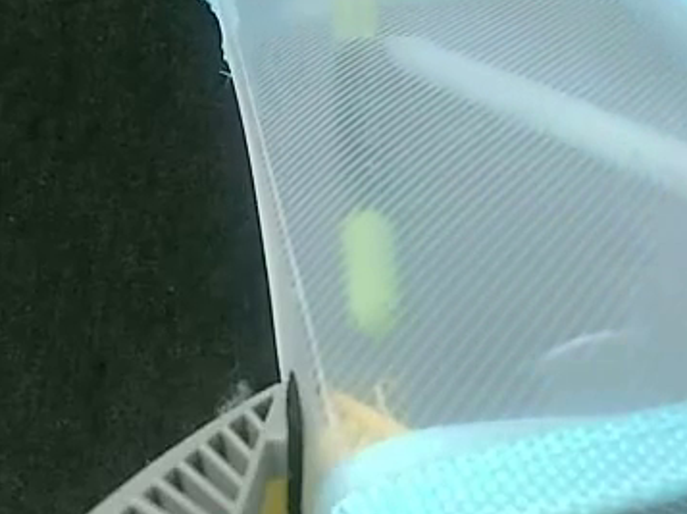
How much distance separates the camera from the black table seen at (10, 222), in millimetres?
approximately 258 millimeters
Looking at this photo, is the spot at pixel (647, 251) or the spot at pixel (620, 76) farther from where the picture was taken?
the spot at pixel (620, 76)
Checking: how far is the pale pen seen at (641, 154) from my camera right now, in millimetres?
approximately 228 millimeters
